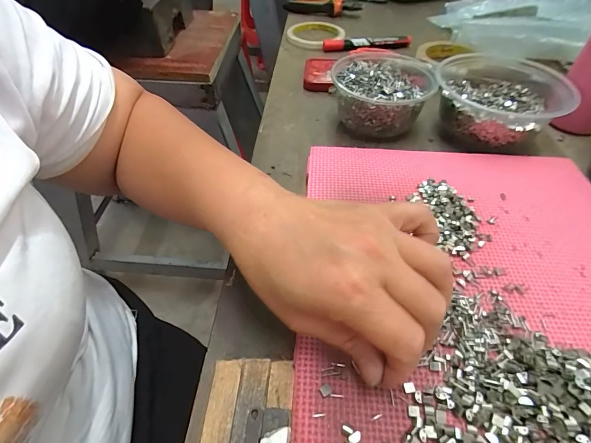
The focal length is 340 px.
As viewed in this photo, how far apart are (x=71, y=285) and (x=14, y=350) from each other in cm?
4.7

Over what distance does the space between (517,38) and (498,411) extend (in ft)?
1.69

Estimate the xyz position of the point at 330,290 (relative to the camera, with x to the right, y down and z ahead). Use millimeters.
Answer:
(16, 32, 160)

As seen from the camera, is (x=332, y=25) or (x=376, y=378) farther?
(x=332, y=25)

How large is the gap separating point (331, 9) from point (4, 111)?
611 mm

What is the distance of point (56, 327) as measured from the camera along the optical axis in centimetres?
19.1

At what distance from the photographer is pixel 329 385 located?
207mm

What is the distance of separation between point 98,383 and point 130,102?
23.4 centimetres

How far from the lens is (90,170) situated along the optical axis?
312 mm

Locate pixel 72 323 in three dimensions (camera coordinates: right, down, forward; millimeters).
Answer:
(-131, 60, 202)

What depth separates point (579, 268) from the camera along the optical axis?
0.26 m

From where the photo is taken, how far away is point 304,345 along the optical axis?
0.734ft

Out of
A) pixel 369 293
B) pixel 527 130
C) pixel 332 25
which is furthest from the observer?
pixel 332 25

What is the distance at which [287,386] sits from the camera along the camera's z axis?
0.22 m

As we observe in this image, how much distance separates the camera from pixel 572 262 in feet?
0.87

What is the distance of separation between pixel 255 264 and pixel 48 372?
0.13 metres

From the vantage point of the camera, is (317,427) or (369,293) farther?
(317,427)

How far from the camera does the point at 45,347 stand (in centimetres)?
18.3

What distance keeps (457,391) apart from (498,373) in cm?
2.9

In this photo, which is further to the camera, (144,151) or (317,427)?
(144,151)

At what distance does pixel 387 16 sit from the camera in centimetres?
68.1

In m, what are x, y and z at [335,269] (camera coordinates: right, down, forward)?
(0.019, 0.023, 0.163)

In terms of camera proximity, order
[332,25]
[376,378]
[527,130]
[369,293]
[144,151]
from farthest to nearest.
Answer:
1. [332,25]
2. [527,130]
3. [144,151]
4. [376,378]
5. [369,293]
